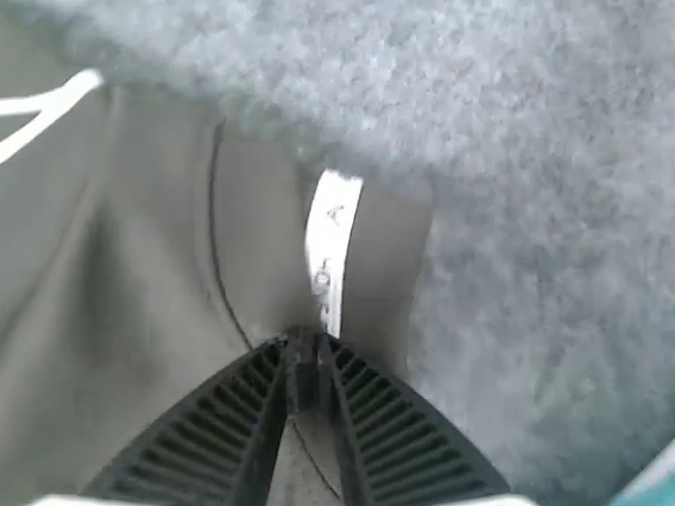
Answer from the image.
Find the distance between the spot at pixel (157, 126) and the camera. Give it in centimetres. ~13.5 centimetres
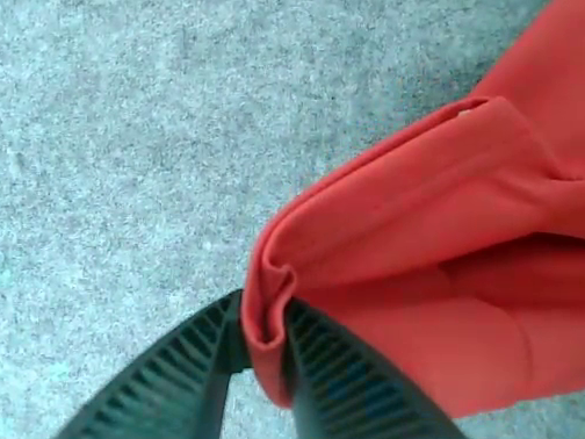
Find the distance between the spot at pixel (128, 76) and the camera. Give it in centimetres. ~22.7 centimetres
